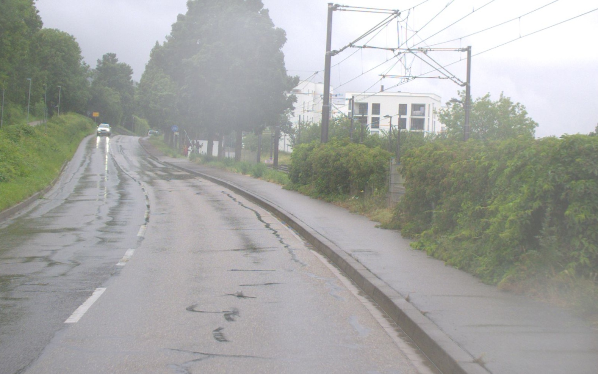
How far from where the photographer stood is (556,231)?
13.0 meters

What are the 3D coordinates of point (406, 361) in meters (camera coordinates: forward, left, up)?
(9.91, -0.81, -1.32)

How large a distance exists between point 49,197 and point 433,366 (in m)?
29.5

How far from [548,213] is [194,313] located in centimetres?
417

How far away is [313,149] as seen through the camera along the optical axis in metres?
44.0

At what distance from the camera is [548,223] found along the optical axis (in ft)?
46.8

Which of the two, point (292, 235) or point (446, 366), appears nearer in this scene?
point (446, 366)

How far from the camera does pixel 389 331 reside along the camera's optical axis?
38.2ft

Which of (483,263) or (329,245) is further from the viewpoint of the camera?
(329,245)

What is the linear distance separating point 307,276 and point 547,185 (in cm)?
373

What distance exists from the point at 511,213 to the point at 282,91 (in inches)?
2415

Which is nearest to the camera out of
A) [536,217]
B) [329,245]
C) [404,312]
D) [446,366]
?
[446,366]

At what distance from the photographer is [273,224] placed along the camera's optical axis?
27198mm

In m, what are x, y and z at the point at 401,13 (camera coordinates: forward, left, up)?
(48.14, -3.80, 6.38)

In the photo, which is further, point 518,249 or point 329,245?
point 329,245

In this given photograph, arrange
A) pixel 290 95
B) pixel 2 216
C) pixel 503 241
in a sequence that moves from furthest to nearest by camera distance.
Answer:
pixel 290 95
pixel 2 216
pixel 503 241

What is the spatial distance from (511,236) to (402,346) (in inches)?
176

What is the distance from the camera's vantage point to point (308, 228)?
25046mm

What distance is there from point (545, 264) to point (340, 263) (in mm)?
5261

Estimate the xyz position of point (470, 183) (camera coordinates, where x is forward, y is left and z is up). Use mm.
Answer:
(18967, -2505, 48)

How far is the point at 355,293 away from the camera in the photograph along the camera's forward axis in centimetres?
1429

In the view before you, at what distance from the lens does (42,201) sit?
34810 millimetres

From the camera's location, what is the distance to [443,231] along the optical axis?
61.1 feet
